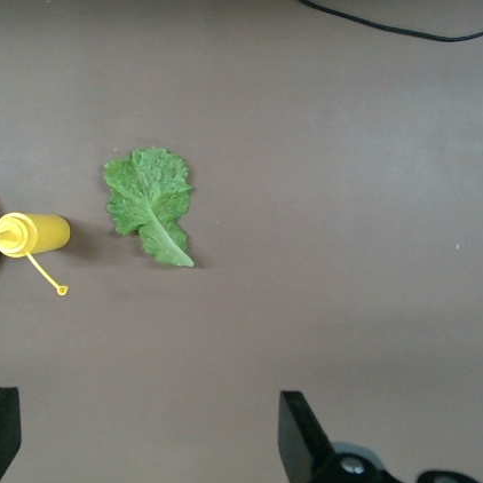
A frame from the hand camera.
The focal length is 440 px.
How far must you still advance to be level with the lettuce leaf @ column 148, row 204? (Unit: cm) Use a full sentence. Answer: The axial distance from the jaws to the lettuce leaf @ column 148, row 204 is 42.4 cm.
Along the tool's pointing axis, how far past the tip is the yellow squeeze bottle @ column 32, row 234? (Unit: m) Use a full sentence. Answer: The along-axis distance from the fingertips to the yellow squeeze bottle @ column 32, row 234 works out to 0.281 m.
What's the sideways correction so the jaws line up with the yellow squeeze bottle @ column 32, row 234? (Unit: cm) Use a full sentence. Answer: The lateral move that lines the hand up with the yellow squeeze bottle @ column 32, row 234 is 13.5 cm to the left.
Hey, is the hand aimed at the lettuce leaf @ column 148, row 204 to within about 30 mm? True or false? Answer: false
